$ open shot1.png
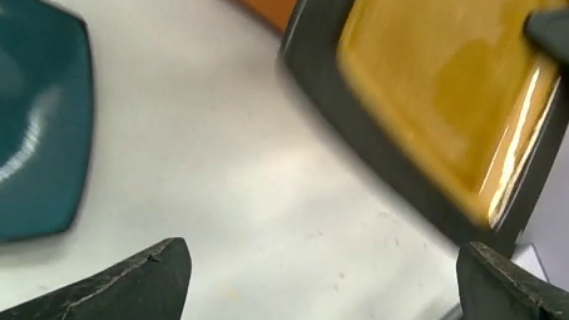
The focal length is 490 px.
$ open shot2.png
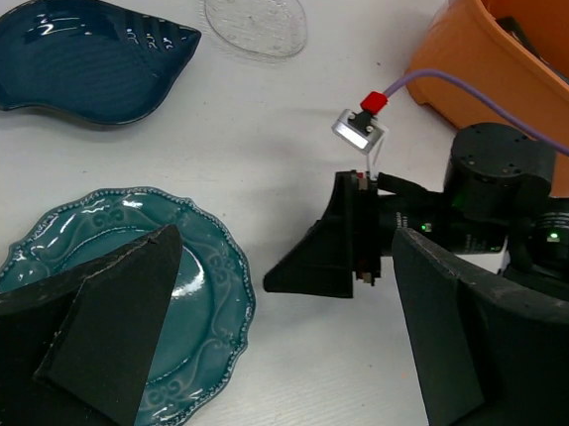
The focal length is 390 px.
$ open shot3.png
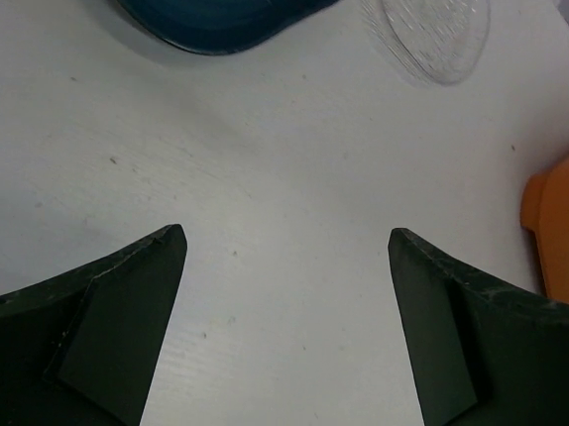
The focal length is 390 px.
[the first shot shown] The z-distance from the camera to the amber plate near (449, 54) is 22 centimetres.
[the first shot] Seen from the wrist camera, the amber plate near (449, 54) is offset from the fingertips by 5 centimetres to the right.
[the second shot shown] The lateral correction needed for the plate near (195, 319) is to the left.
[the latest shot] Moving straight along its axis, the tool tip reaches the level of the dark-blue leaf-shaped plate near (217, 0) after 15 centimetres.
